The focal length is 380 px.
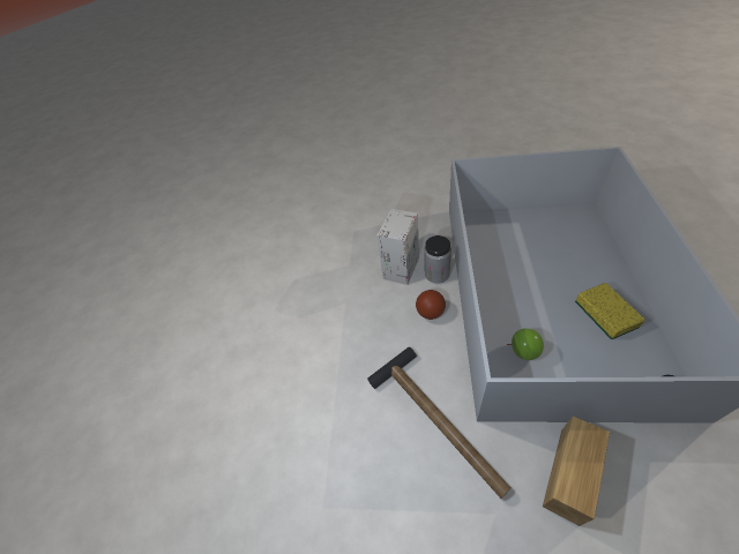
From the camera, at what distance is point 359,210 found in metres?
1.141

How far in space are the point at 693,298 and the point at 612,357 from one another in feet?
0.564

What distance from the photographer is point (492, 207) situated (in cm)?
106.3

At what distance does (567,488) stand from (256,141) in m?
1.460

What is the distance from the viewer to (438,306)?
0.816 metres

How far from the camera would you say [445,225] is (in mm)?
1054

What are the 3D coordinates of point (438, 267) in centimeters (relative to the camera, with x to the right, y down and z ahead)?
(15.9, -2.3, 87.4)

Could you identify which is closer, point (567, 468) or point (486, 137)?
point (567, 468)

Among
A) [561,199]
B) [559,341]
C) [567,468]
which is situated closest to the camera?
[567,468]

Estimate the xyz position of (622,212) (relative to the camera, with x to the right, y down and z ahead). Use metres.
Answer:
(0.604, -0.153, 0.901)

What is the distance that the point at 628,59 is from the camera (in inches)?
61.27

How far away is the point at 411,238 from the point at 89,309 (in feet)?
2.870

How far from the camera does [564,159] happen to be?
0.939 meters

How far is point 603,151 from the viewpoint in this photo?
36.13 inches

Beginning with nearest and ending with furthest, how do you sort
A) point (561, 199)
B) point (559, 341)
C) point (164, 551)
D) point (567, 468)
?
point (567, 468)
point (164, 551)
point (559, 341)
point (561, 199)

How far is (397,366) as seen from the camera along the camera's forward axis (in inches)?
30.35

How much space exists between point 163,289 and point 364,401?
64.9 cm

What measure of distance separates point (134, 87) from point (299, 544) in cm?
234.0

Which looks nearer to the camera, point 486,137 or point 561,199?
point 561,199

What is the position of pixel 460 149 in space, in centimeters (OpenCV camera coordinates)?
(30.8, -43.3, 128.5)

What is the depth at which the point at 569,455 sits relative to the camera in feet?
1.925

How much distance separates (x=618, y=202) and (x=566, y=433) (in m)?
0.599
